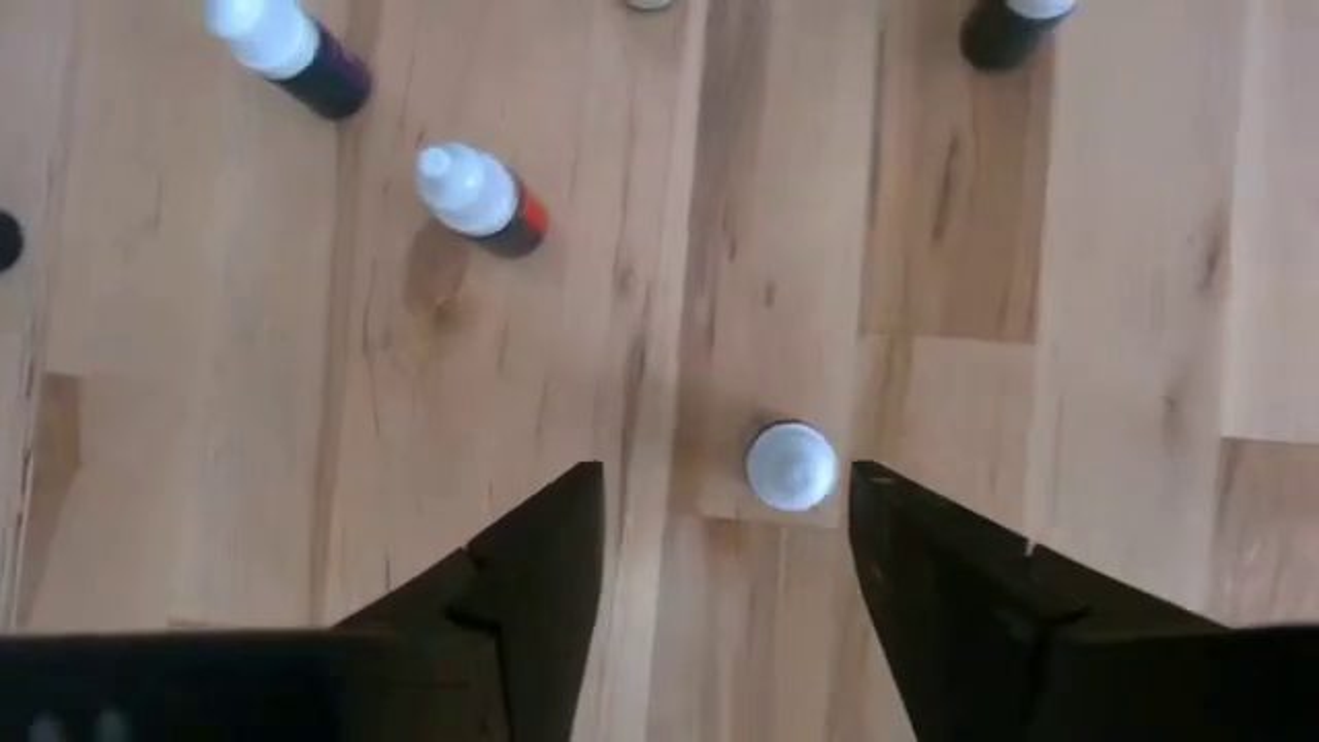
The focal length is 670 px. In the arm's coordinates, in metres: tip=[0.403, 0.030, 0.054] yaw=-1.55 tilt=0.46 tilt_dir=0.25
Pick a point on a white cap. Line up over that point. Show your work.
White cap: pixel (790, 456)
Where the gripper would land: (739, 467)
Gap right in the image ≈ 0.010 m
Gap up in the image ≈ 0.004 m
Image right, in the arm's axes = (cos(yaw), sin(yaw)) = (cos(-1.55), sin(-1.55)) = (0.021, -1.000)
Image up, in the arm's axes = (-sin(yaw), cos(yaw)) = (1.000, 0.021)
Move = gap right × image right + gap up × image up = 0.010 × (0.021, -1.000) + 0.004 × (1.000, 0.021) = (0.004, -0.010) m
Goal = tip + move = (0.403, 0.030) + (0.004, -0.010) = (0.407, 0.020) m
Length of the move = √(0.004² + (-0.010)²) = 0.011 m
Already lined up (within 0.02 m)? 0.011 < 0.02, so yes
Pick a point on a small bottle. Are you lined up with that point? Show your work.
Small bottle: pixel (479, 198)
Where the gripper would land: (739, 467)
Gap right in the image ≈ -0.053 m
Gap up in the image ≈ 0.056 m
Image right, in the arm's axes = (cos(yaw), sin(yaw)) = (cos(-1.55), sin(-1.55)) = (0.021, -1.000)
Image up, in the arm's axes = (-sin(yaw), cos(yaw)) = (1.000, 0.021)
Move = gap right × image right + gap up × image up = -0.053 × (0.021, -1.000) + 0.056 × (1.000, 0.021) = (0.055, 0.054) m
Goal = tip + move = (0.403, 0.030) + (0.055, 0.054) = (0.458, 0.084) m
Length of the move = √(0.055² + 0.054²) = 0.077 m
Lined up (within 0.02 m)? 0.077 ≥ 0.02, so no
